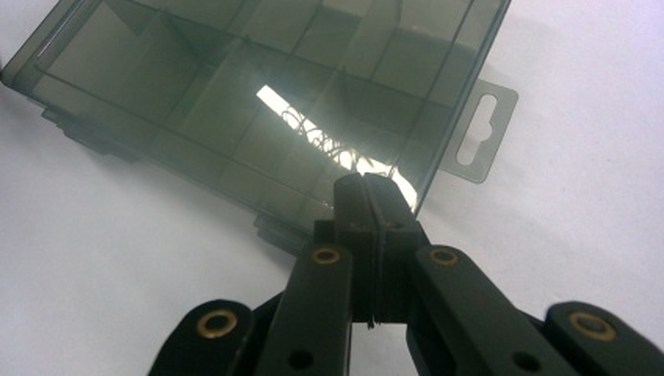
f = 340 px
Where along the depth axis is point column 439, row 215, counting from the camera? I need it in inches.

6.2 in

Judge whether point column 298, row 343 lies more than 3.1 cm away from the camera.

yes

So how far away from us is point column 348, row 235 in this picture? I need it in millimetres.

79 mm

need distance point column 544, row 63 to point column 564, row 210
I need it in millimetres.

77 mm

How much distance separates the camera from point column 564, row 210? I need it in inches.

5.9 in

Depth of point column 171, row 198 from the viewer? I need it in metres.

0.178 m

